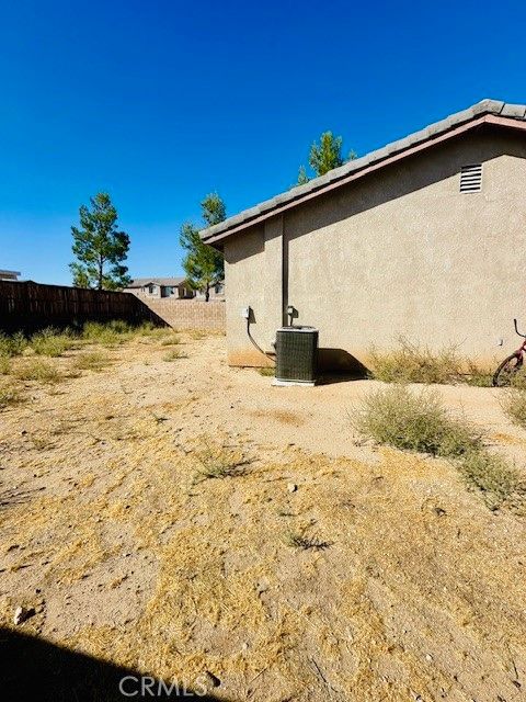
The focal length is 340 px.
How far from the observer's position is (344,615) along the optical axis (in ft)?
6.48

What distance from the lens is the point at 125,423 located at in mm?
4938

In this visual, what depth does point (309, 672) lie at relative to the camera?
5.52 ft

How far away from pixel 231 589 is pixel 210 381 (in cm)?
546

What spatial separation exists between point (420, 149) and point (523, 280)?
336cm

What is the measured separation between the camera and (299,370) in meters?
7.12

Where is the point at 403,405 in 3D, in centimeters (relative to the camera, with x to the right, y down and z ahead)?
(189, 73, 459)

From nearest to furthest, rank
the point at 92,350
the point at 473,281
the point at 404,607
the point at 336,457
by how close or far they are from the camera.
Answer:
the point at 404,607, the point at 336,457, the point at 473,281, the point at 92,350

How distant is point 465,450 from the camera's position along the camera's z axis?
12.8 ft

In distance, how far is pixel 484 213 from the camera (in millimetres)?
6984

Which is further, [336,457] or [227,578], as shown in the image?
[336,457]

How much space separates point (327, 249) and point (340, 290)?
970 mm

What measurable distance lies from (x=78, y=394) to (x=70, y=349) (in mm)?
6700

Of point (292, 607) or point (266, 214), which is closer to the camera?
point (292, 607)

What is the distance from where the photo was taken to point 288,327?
8000 mm

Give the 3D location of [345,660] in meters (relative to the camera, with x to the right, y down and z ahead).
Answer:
(0.42, 1.57, 1.73)

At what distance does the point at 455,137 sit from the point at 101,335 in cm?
1420

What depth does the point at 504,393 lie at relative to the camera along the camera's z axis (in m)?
6.05

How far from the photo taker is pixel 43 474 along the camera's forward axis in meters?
3.56

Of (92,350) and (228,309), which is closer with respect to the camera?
(228,309)

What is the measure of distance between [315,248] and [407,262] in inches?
80.0

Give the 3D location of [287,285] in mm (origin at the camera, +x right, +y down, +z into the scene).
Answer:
(584, -1544, 8094)

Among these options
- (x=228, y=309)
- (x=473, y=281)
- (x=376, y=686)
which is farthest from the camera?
(x=228, y=309)
